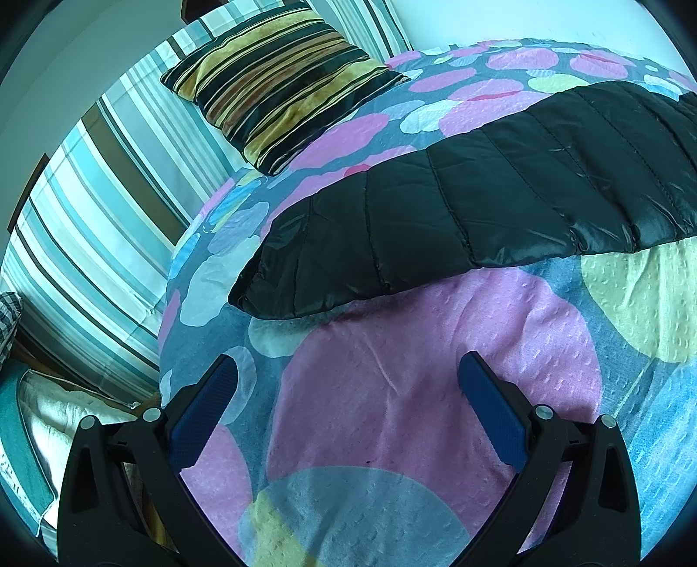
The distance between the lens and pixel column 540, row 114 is 13.4 cm.
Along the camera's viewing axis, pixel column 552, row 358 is 7.7 cm out.
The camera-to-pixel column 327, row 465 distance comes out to 9.1 cm.
